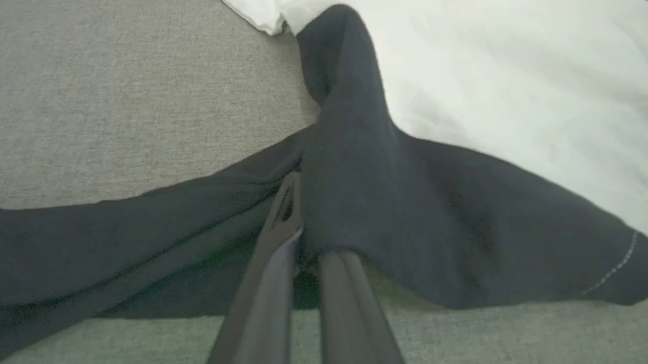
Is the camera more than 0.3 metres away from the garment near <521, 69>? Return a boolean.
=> False
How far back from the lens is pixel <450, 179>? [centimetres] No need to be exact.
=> That's 14 centimetres.
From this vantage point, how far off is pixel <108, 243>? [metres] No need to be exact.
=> Close to 0.12 metres.
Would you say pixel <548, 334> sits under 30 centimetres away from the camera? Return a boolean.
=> True
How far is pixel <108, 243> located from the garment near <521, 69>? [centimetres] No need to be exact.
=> About 25 centimetres apart.
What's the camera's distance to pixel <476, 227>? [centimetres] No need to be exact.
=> It's roughly 13 centimetres from the lens.
